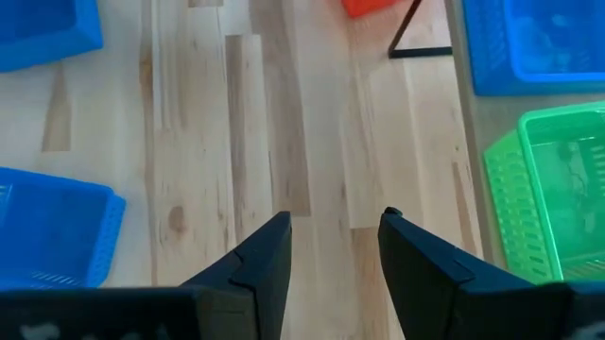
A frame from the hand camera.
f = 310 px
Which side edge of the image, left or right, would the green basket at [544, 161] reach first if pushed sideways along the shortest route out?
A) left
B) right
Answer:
B)
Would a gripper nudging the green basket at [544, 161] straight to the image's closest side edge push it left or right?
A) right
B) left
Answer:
A)
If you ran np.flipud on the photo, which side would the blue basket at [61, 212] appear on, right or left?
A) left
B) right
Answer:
A)
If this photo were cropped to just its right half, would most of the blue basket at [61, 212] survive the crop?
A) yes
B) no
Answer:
B)
